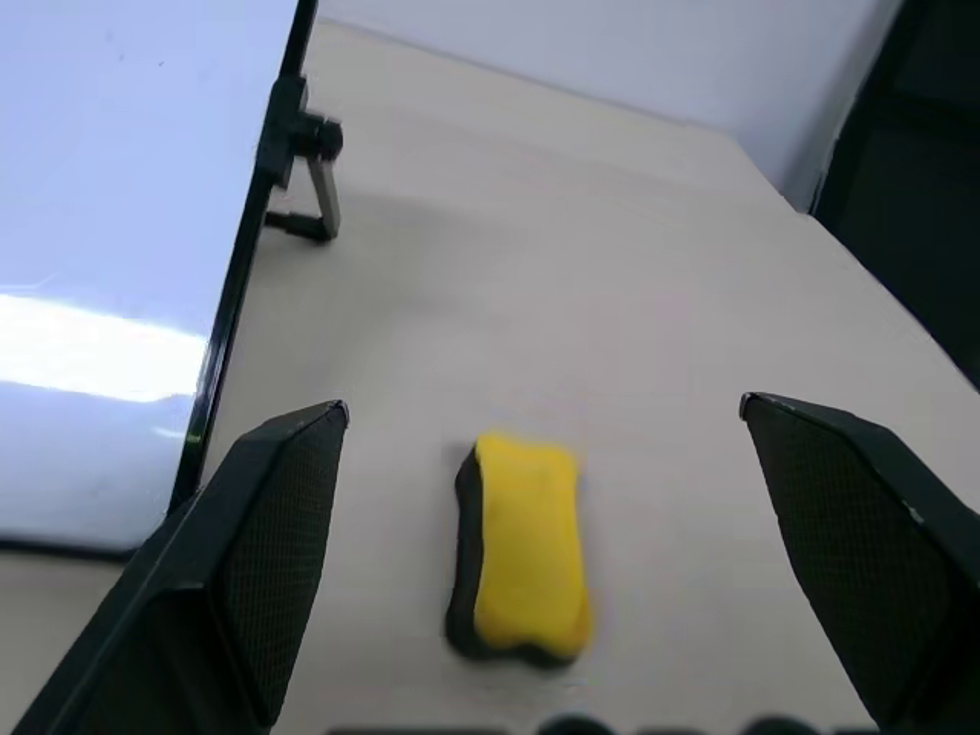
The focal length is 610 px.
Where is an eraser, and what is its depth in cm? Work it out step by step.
Pixel: (525, 545)
Edges: (515, 657), (531, 443)
Size in the image = sqrt((531 - 515)^2 + (657 - 443)^2) = 215 px
Physical size: about 6.7 cm
Depth = focal length * physical size / size in the image = 610 * 6.7 / 215 = 19.0 cm
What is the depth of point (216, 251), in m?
0.169
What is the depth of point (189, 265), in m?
0.167
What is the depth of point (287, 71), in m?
0.185
